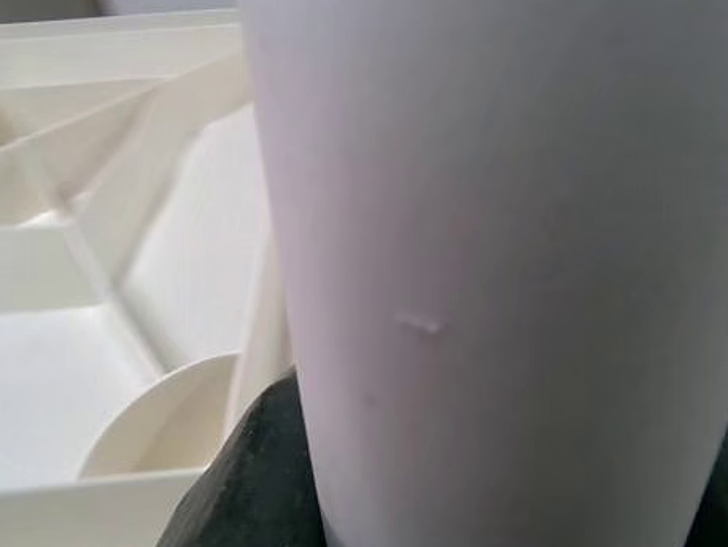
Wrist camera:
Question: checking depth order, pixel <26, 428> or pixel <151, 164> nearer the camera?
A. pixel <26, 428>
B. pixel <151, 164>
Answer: A

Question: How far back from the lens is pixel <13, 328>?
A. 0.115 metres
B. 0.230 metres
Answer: B

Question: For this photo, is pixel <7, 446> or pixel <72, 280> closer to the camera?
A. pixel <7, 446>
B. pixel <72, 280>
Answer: A

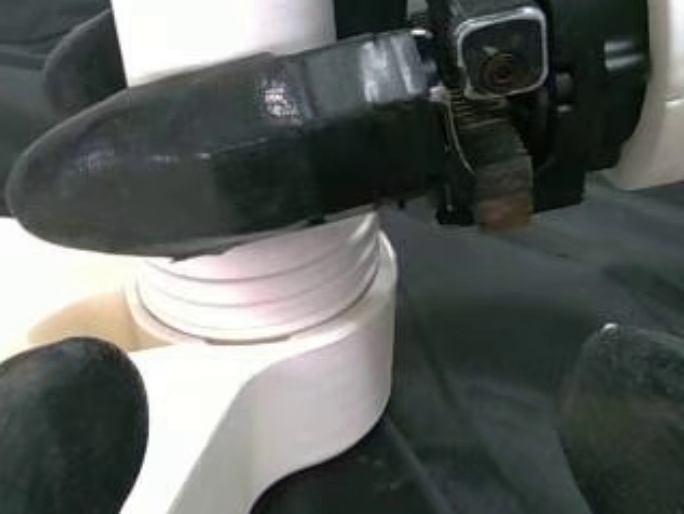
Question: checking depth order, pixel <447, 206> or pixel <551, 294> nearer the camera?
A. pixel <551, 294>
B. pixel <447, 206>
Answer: B

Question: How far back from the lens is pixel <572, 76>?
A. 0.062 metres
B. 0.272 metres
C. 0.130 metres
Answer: C

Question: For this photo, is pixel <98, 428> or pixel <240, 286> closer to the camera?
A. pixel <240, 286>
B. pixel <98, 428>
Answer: B

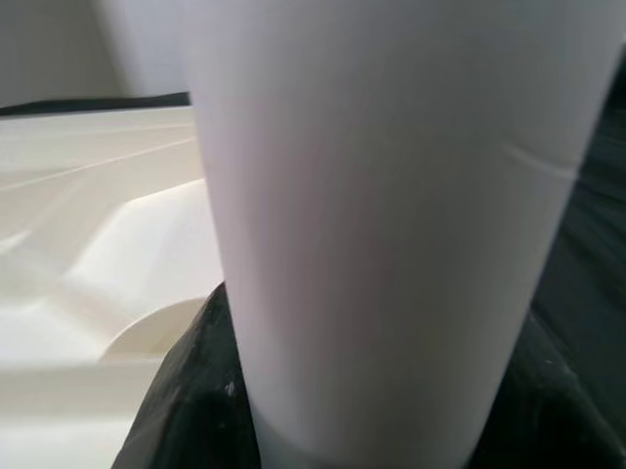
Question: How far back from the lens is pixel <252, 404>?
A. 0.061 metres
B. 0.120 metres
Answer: A

